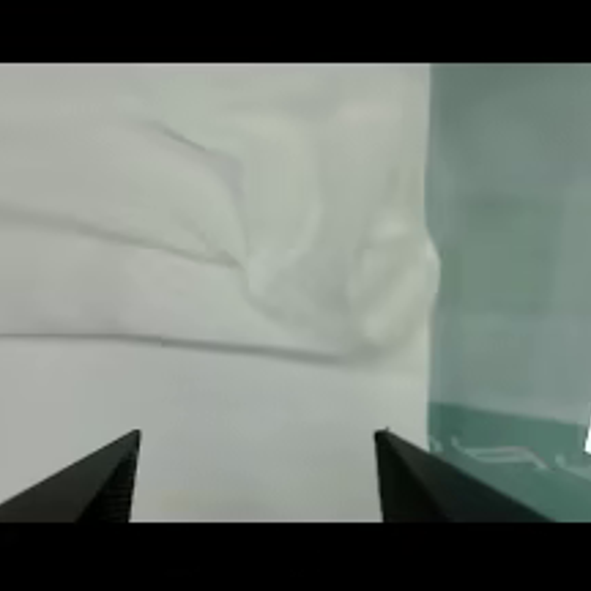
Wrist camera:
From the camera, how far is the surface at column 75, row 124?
237 mm or so.
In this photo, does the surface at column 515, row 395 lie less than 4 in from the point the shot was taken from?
nope
